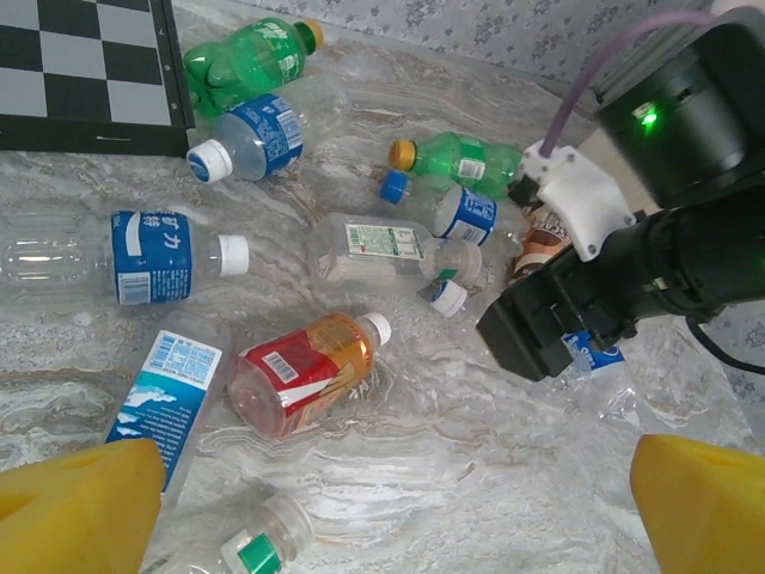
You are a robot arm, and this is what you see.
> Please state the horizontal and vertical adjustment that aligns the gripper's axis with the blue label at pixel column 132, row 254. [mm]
left 166 millimeters, then down 36 millimeters
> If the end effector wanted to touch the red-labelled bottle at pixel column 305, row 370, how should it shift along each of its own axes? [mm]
left 59 millimeters, then down 112 millimeters, then forward 189 millimeters
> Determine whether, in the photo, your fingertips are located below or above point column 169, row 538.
above
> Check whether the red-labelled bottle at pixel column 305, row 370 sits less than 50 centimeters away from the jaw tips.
yes
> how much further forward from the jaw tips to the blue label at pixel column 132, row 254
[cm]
20 centimeters
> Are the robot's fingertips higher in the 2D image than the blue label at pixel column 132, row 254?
no
